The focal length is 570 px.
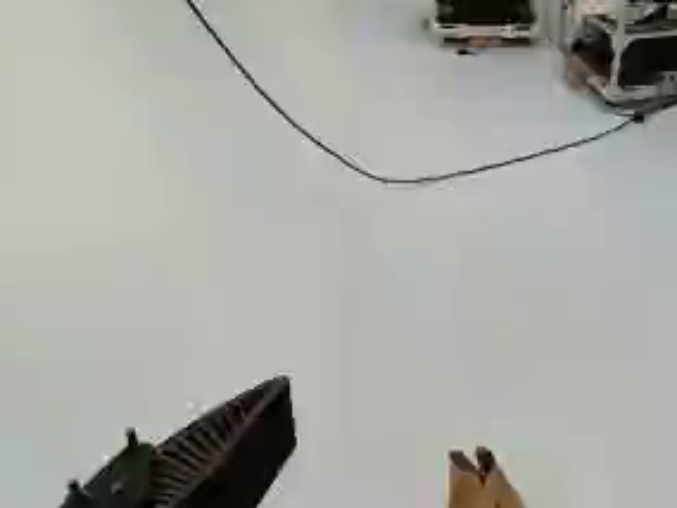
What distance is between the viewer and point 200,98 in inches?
93.20

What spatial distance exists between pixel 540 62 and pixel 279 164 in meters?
1.19

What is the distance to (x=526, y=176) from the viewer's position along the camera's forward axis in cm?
166.8

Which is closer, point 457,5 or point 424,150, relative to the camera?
point 424,150

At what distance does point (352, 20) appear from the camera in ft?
9.55

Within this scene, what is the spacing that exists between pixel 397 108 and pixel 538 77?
23.61 inches

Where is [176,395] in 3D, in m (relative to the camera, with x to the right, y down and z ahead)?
(-0.305, 0.283, 1.267)

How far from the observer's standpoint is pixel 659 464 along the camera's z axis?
910 mm

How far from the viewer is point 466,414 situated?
1083mm

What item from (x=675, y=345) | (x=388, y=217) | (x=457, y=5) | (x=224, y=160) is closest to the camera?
(x=675, y=345)

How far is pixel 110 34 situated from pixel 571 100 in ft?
7.10

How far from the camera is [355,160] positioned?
1883 millimetres

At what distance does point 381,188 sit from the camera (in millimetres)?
1734

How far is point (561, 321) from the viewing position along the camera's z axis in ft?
3.96

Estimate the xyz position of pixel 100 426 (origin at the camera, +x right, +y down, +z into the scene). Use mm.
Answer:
(-429, 329, 1243)

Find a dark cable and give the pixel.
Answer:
[381,179]

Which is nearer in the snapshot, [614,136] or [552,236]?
[552,236]

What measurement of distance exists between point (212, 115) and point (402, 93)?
0.68 metres
